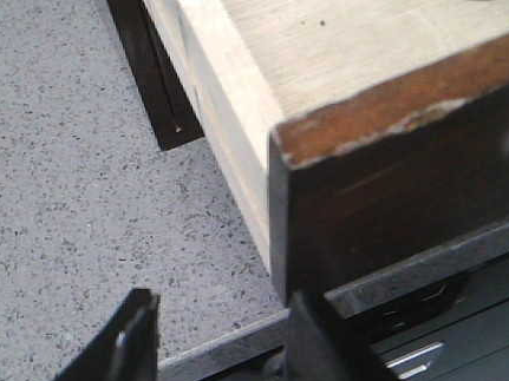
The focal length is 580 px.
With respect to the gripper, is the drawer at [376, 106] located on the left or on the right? right
